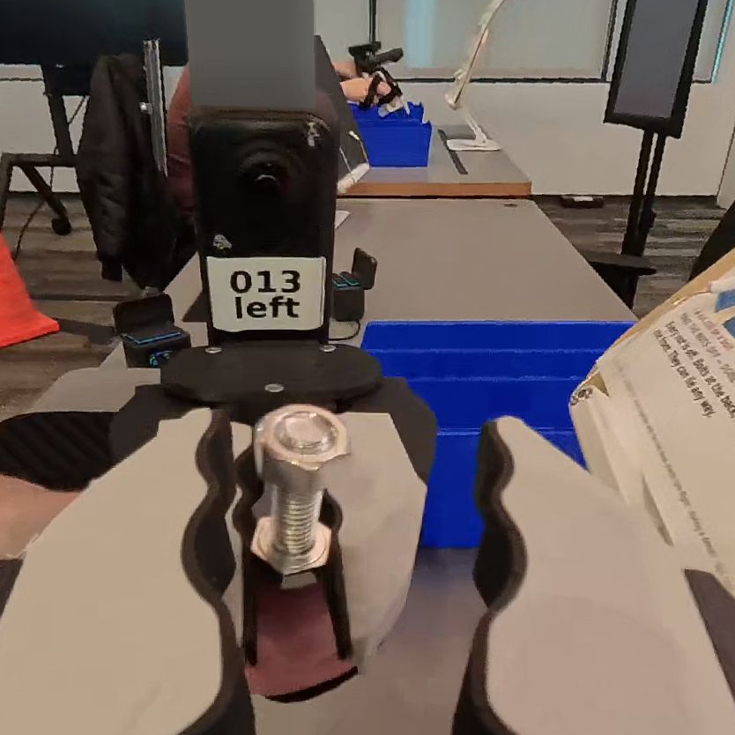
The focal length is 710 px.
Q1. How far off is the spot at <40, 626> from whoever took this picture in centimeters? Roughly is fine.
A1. 8 centimeters.

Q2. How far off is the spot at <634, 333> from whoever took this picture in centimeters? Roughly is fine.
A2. 38 centimeters.

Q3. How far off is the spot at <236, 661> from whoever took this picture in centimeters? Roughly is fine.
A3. 7 centimeters.

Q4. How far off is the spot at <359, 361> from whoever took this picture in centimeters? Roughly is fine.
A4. 24 centimeters.

